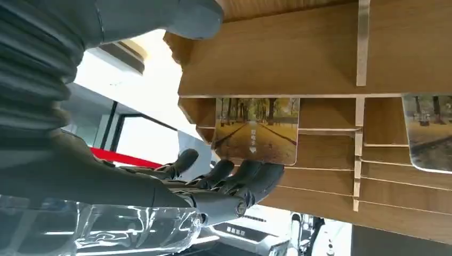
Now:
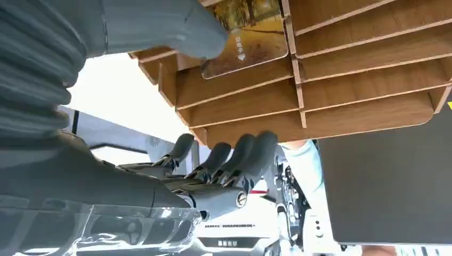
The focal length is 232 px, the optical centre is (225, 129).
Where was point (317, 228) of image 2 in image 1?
[330, 245]
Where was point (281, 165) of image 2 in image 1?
hidden
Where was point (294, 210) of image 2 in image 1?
[309, 221]
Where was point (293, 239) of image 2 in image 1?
[302, 250]
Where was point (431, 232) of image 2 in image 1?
out of view
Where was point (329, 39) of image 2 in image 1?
[409, 155]
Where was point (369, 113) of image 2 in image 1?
[432, 221]
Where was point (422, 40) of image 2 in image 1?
out of view
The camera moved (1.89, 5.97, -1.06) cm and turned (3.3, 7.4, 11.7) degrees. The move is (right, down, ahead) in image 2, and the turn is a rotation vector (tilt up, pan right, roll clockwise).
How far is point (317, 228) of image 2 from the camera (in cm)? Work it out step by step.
Match in image 1: (330, 245)
Lens distortion: small
Without the rotation = (330, 245) rotated by (-3.3, -7.4, -11.7) degrees = (320, 235)
Shift in y = 235 − 228 = 7 px, too small to triangulate
Estimated depth ≈ 183.2 cm
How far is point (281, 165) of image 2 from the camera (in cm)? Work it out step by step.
Match in image 1: hidden, so can't triangulate
Estimated depth ≈ 215.8 cm
